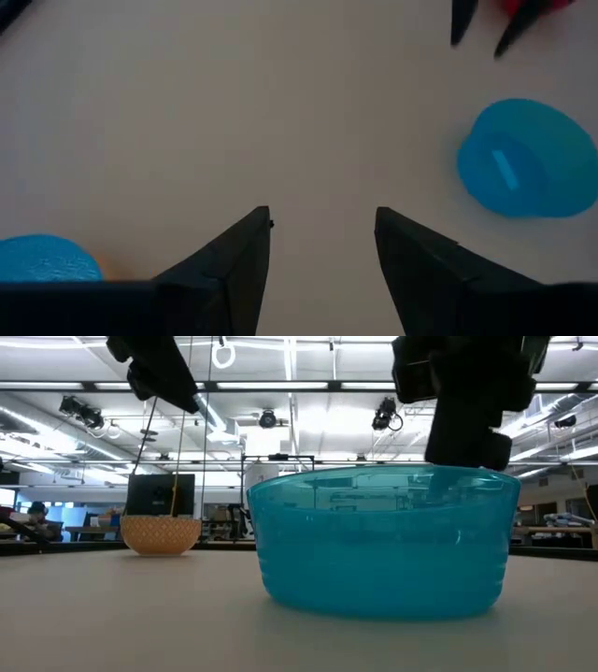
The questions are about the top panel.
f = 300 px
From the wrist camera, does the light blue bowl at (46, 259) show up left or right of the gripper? Left.
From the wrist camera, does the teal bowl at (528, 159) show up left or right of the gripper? Right.
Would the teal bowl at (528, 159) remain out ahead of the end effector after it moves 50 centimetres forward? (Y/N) N.
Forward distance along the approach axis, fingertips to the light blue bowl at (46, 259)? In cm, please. 8.7 centimetres.
